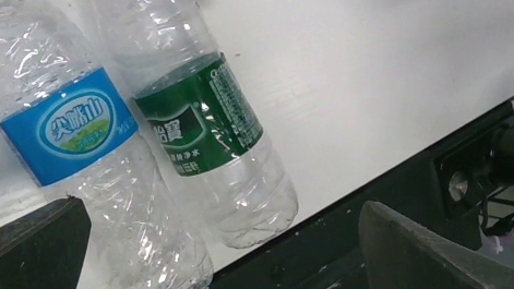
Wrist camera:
If pixels are streamed from the bottom row upward, does the bottle at (177, 74) arrive before the blue-and-white label at (78, 125)?
[A] no [B] yes
[A] no
To drag the blue-and-white label at (78, 125) away from the green label at (196, 109), should I pull it leftward in the picture?
[A] yes [B] no
[A] yes
If a plate must go to the left of both the blue-and-white label at (78, 125) and the green label at (196, 109) in the image, which one must it go beside, the green label at (196, 109) or the blue-and-white label at (78, 125)?
[A] the green label [B] the blue-and-white label
[B] the blue-and-white label
